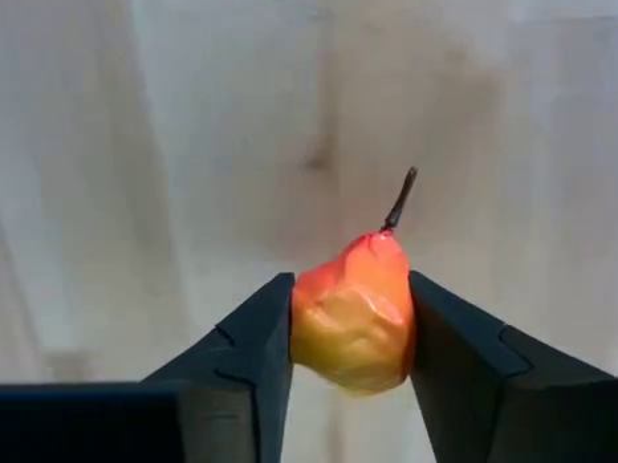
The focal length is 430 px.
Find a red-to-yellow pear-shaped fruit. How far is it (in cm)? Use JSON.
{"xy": [352, 315], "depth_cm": 8.4}
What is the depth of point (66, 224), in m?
0.12
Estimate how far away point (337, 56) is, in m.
0.11
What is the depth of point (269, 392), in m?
0.07
